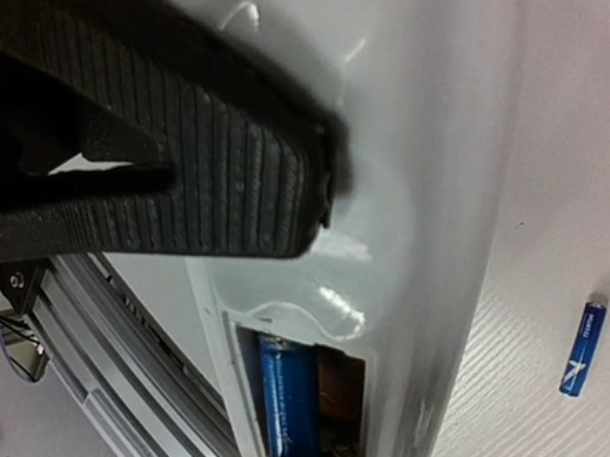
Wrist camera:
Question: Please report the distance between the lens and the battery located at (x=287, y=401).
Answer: 80 millimetres.

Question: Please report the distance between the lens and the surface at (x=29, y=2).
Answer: 41 millimetres.

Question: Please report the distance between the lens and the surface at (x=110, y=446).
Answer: 322 millimetres.

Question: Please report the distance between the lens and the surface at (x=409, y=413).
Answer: 75 millimetres.

